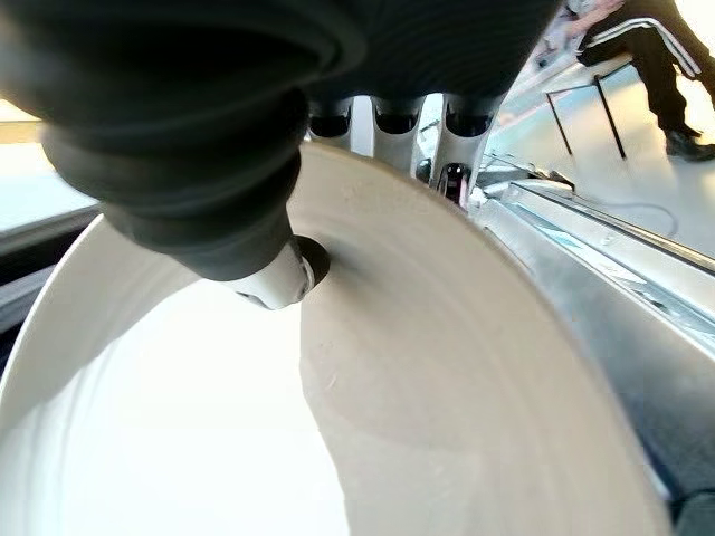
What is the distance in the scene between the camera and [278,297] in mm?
103

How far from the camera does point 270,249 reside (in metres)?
0.078

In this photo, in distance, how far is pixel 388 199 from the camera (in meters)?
0.098

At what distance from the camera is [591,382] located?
0.260ft

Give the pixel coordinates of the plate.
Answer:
(169, 448)

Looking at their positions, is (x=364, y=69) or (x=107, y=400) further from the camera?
(x=107, y=400)

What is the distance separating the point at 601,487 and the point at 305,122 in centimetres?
9.7

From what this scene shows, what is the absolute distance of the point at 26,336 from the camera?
144 mm

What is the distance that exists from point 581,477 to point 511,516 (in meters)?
0.025

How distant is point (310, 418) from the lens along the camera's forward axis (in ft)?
0.436

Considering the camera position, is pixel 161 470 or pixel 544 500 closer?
pixel 544 500

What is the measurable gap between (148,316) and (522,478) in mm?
159

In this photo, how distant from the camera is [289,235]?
8.7cm

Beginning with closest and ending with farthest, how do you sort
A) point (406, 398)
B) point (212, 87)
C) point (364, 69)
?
point (212, 87) < point (364, 69) < point (406, 398)

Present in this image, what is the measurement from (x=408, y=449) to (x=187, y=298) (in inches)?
4.53

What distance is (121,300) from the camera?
0.159 meters

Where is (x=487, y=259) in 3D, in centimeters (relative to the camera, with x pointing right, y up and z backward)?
(3.8, 0.7, -9.1)

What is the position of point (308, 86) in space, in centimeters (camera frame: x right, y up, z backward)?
(-0.8, 4.9, -8.7)
